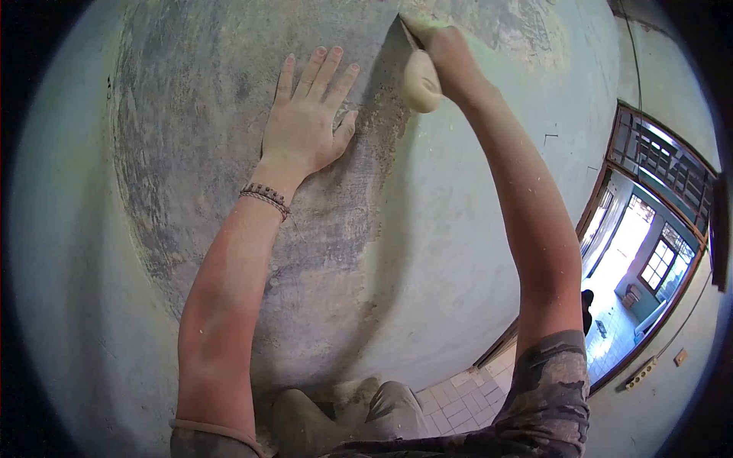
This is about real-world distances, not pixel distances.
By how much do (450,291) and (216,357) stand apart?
0.607 metres

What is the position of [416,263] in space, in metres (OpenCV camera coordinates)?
(0.103, 0.068, 0.497)

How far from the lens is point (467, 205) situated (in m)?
0.451

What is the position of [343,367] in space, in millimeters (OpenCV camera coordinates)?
(-82, 444, 678)

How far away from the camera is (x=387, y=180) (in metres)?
0.356

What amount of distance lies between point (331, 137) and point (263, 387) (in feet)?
2.559

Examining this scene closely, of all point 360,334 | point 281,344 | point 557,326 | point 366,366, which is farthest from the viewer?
point 366,366

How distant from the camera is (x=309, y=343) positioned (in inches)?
20.78

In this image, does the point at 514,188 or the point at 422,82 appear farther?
the point at 514,188

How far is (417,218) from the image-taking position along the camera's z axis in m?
0.424

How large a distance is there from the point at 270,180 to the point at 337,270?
232 mm

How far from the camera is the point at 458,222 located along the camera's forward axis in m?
0.472

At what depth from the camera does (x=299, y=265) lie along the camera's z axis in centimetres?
38.3

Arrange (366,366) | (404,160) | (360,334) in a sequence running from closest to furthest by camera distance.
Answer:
(404,160), (360,334), (366,366)

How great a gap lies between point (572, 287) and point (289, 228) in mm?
362

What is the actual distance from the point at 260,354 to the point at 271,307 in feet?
0.639

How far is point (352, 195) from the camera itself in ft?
1.141

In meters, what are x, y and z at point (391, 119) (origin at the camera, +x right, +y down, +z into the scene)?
(0.032, -0.157, 0.302)

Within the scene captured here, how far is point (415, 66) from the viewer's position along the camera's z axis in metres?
0.152

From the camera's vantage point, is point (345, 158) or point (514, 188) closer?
point (514, 188)

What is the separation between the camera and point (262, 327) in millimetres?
434

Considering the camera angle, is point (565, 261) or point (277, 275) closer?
point (565, 261)

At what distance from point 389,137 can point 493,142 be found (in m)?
0.164
